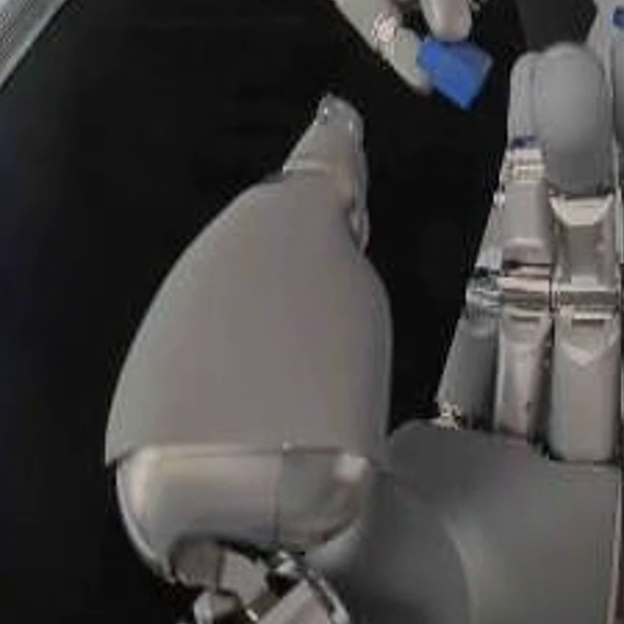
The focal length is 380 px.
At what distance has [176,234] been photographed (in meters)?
0.799

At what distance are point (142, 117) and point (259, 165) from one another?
390 millimetres

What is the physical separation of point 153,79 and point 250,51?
0.295m

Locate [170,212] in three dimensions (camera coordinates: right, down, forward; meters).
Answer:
(-0.319, -0.163, 0.822)

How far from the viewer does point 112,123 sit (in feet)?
3.113

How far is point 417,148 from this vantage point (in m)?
0.773

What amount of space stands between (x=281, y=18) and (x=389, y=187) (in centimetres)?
60.9

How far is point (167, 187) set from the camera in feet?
2.773

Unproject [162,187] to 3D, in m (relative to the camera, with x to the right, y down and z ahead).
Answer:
(-0.356, -0.213, 0.848)

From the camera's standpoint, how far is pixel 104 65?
3.448ft

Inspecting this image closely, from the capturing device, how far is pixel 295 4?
101.1 cm

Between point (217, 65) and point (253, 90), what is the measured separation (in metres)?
0.157

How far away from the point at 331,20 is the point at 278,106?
0.309m

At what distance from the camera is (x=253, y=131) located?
0.863 meters

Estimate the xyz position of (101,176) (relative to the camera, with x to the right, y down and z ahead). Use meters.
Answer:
(-0.548, -0.241, 0.888)

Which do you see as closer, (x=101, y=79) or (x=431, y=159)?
(x=431, y=159)

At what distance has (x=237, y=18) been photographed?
1027 mm

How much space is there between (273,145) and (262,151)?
0.090ft

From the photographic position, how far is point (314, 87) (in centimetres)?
87.9
